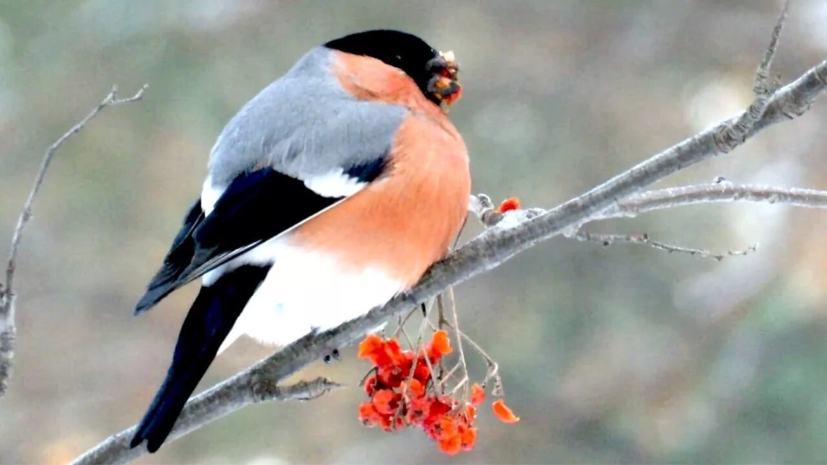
What depth would a depth sensor at the camera report for the bird @ [314, 205]?
a: 42.3 cm b: 17.6 cm c: 65.6 cm d: 27.3 cm

a

Compute the real length of the bird @ [314, 205].
a: 6.9 cm b: 1.5 cm c: 14.8 cm d: 3.2 cm

c

Verify: width of the bird @ [314, 205] > 9.5 cm?
a: No b: Yes

a

